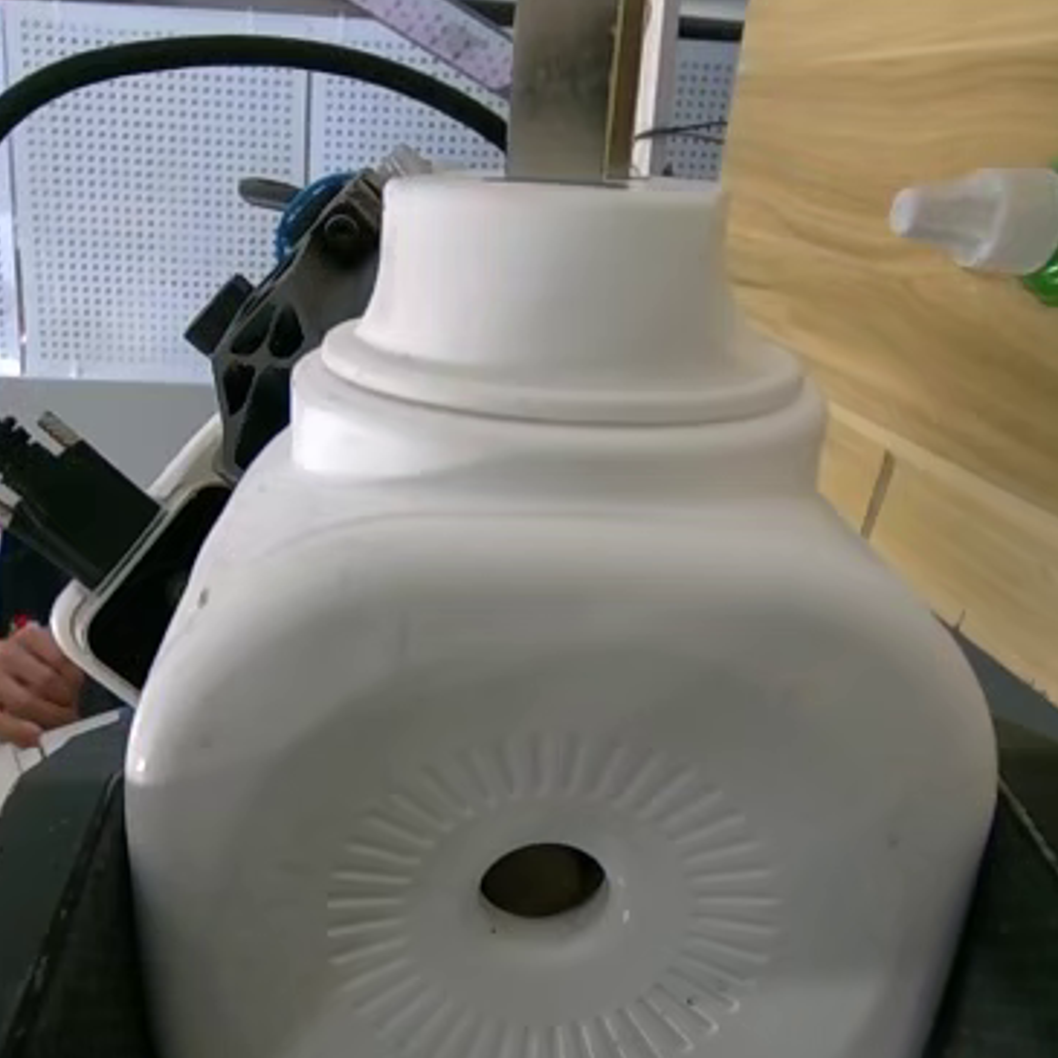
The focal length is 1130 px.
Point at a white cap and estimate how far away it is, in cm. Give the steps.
Position in the image: (995, 218)
Opposite edges: (979, 172), (979, 268)
Apparent span = 268 − 172 = 96 px
Physical span ≈ 2.6 cm
Distance = focal length × physical span / apparent span = 1130 × 2.6 / 96 = 30.6 cm
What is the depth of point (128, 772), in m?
0.071
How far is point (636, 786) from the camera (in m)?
0.070
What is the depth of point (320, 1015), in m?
0.077
